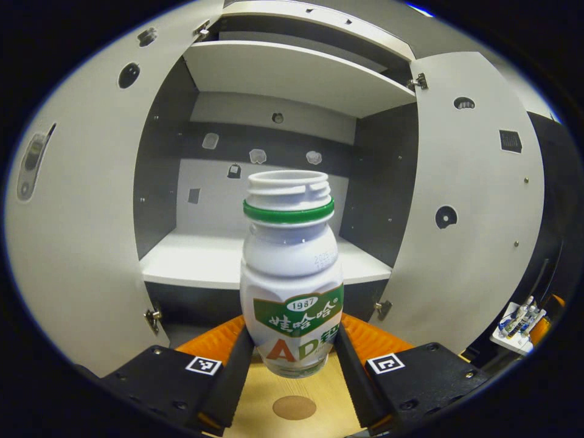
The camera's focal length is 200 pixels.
Input: How far from the camera would you say pixel (293, 307) is?
a: 5.9 inches
b: 0.6 inches
c: 1.2 inches
d: 2.7 inches
Output: d
Input: Are the camera and pixel (287, 361) separated by more than 1 inch?
a: Yes
b: No
Output: a
Input: Which one's nearer, pixel (283, 356) or pixel (419, 277)?
a: pixel (283, 356)
b: pixel (419, 277)
Output: a
Input: From the camera, how far is pixel (252, 314)?
a: 6.5 inches
b: 13.1 inches
c: 3.2 inches
Output: c
Input: How far does the camera sit from pixel (319, 340)?
a: 2.0 inches
b: 3.5 inches
Output: b
